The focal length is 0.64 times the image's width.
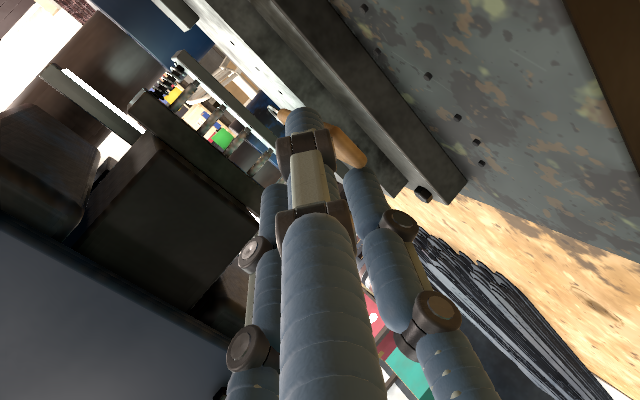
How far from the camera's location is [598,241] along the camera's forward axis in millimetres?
260

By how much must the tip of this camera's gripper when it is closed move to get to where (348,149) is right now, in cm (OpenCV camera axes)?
(1.3, -1.4, -0.2)

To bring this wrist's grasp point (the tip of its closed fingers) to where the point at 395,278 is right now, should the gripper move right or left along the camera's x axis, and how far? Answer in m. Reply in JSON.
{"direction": "right", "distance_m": 0.026}

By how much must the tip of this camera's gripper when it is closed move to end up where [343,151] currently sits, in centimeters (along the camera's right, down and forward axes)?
(1.1, -1.3, -0.1)

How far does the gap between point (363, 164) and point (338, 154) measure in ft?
0.04

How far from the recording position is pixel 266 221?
0.551 ft

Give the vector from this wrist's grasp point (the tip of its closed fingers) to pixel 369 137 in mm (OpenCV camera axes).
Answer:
(41, -42, 152)

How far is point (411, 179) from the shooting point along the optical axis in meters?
0.34

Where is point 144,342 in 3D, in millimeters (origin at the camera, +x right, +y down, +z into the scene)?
(-105, 85, 247)

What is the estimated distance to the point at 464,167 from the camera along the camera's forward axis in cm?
31.7

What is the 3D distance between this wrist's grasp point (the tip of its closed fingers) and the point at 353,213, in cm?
2.1

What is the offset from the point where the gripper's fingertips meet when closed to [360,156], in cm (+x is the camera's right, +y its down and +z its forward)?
(1.9, -1.2, 0.2)

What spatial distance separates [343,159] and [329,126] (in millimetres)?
19

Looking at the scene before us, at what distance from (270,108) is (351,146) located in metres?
0.08

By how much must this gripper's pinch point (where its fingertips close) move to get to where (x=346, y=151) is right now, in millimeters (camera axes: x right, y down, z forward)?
(13, -13, -2)

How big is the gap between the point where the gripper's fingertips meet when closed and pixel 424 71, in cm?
11.0

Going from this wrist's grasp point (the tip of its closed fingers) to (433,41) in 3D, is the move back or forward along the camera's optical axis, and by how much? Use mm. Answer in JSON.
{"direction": "forward", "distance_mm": 30}

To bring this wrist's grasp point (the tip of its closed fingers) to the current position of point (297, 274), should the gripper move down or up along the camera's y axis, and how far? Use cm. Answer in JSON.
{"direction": "down", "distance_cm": 2.1}

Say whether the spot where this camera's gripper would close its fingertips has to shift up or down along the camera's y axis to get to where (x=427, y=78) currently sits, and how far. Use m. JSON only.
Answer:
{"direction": "up", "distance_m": 0.062}

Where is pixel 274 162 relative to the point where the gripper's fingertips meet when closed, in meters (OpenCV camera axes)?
(-0.052, -0.037, 0.313)
